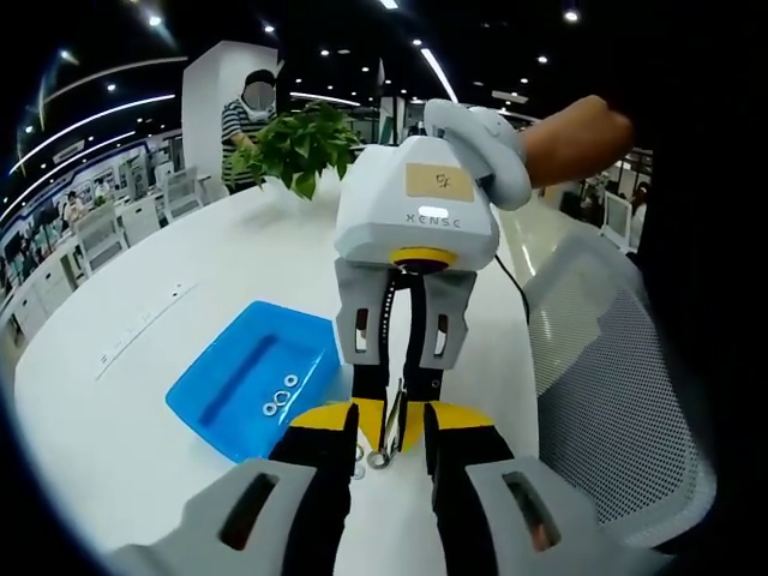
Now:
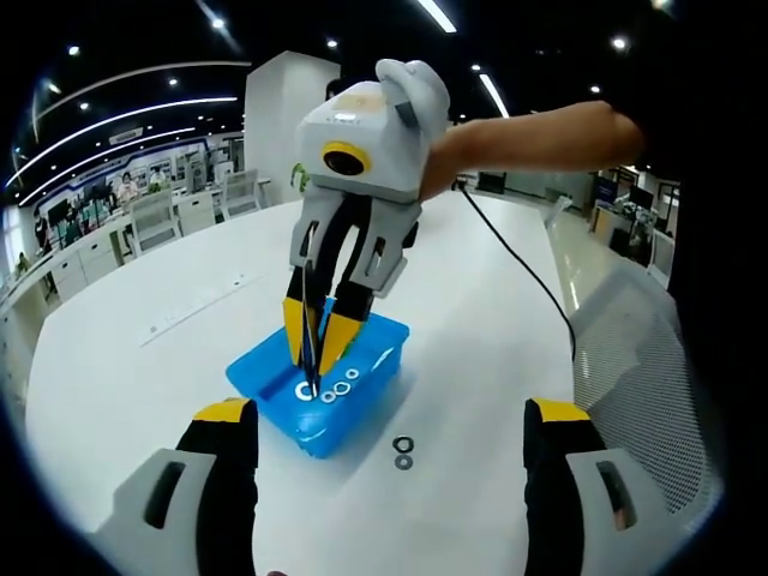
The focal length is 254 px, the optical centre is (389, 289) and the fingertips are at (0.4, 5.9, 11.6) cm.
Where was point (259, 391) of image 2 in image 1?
[201, 415]
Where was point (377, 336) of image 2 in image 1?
[311, 336]
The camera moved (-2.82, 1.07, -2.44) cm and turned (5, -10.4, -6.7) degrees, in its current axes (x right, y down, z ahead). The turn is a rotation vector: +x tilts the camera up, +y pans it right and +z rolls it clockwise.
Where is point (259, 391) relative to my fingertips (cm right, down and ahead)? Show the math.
In image 1: (201, 415)
Lens distortion: too large to triangulate
Estimated depth ≈ 23.5 cm
Right of the camera ≈ -14.2 cm
Down from the camera ≈ 11.2 cm
Offset = (right, down, depth) − fingertips = (-14.2, 11.2, 23.5) − (0.4, 5.9, 11.6) = (-14.6, 5.3, 11.9) cm
Would the fingertips close on that exact spot? no
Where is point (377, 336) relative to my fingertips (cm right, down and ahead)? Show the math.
In image 1: (311, 336)
Lens distortion: too large to triangulate
Estimated depth ≈ 30.1 cm
Right of the camera = (x − centre x) × depth / focal length = (377 − 389) × 30.1 / 254 = -1.4 cm
Down from the camera = (y − centre y) × depth / focal length = (336 − 289) × 30.1 / 254 = 5.6 cm
Offset = (right, down, depth) − fingertips = (-1.4, 5.6, 30.1) − (0.4, 5.9, 11.6) = (-1.8, -0.3, 18.5) cm
Would the fingertips close on that exact spot? no
